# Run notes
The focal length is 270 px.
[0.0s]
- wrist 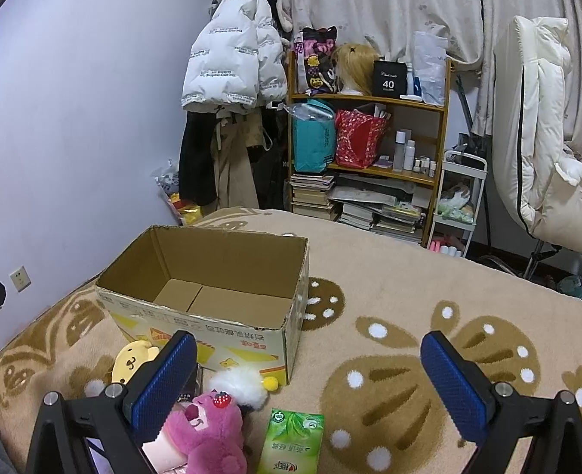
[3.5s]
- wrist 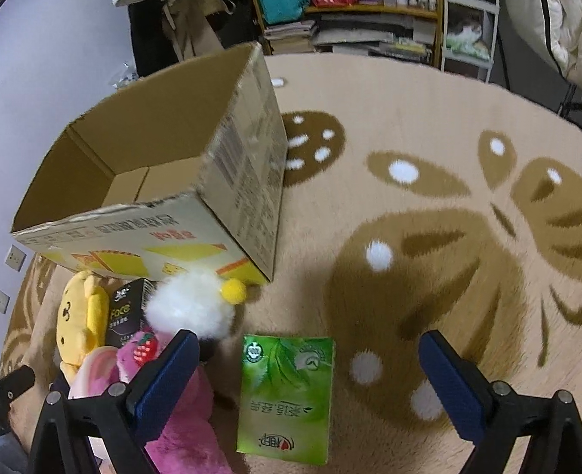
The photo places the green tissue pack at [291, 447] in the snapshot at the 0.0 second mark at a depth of 18.1 centimeters.
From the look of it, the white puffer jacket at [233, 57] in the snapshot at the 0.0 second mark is 81.4 centimeters from the camera.
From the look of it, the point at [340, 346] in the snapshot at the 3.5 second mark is 15.4 centimeters from the camera.
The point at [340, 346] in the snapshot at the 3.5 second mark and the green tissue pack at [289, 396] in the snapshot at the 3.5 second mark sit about 4.9 centimeters from each other.
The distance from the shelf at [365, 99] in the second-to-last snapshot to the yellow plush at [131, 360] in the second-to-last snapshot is 113.3 centimeters.
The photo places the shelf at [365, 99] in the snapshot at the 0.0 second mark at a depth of 97.2 centimeters.
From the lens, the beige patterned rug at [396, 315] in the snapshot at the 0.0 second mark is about 35.2 centimeters away.
